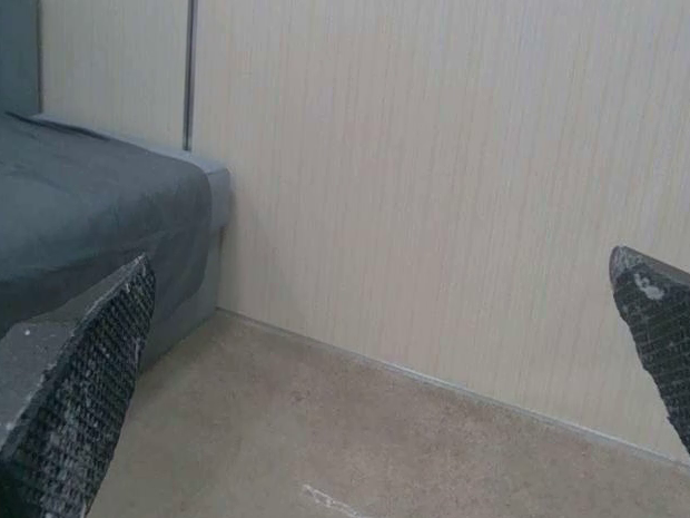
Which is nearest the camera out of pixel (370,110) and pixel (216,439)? pixel (216,439)
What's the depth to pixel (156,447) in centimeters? approx. 94.1 cm
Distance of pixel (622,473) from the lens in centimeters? approx. 109.7 cm
